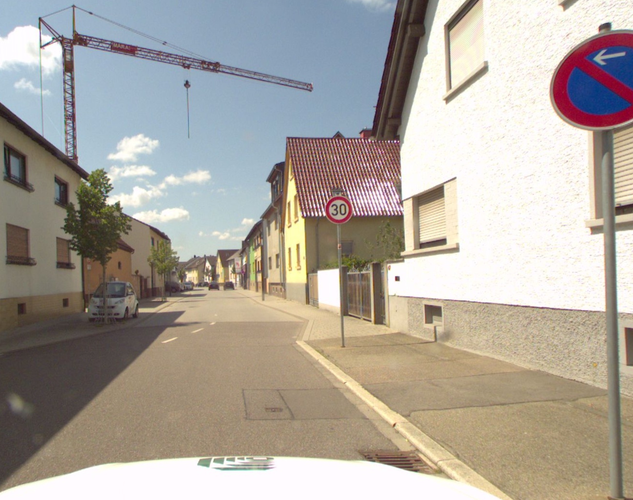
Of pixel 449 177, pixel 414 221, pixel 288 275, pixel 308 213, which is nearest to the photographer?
pixel 449 177

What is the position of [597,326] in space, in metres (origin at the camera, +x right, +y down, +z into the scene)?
(3.23, 0.92, 6.27)

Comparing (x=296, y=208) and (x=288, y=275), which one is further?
(x=288, y=275)

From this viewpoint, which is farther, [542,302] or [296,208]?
[296,208]

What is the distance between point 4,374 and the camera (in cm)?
726

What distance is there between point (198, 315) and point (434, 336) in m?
11.2

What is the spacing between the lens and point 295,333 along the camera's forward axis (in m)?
12.9

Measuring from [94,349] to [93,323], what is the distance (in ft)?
20.5

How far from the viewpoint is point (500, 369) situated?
7298 mm

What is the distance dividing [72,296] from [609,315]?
20864mm

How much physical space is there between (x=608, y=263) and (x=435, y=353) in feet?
11.6

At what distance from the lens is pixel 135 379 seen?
6695mm

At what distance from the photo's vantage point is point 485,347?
8.56 m

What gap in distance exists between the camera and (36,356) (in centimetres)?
922

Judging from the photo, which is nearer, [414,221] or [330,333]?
[414,221]

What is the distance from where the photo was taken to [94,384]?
6.33 meters

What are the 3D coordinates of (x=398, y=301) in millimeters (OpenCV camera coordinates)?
(1926, 1309, 12339)

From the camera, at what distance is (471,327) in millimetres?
9000

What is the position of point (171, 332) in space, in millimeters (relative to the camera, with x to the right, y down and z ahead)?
(-4350, 2410, 13219)

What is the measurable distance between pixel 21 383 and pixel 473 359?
286 inches

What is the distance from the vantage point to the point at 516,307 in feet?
25.4

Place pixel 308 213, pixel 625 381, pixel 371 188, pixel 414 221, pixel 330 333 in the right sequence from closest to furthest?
pixel 625 381, pixel 414 221, pixel 330 333, pixel 308 213, pixel 371 188

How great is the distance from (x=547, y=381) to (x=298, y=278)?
2272 cm
